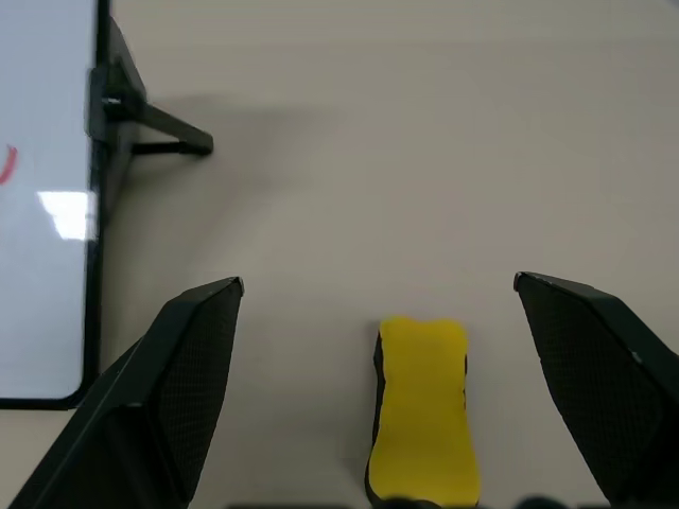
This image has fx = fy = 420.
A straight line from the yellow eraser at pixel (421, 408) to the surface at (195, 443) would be 10.4 centimeters long.
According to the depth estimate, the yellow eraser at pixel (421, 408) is 15.6 centimeters from the camera.
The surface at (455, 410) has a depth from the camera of 15.5 centimeters.
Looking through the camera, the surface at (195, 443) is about 7.2 centimeters away.
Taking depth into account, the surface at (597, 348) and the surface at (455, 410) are 9.3 centimeters apart.
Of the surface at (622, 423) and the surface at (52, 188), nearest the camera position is the surface at (622, 423).
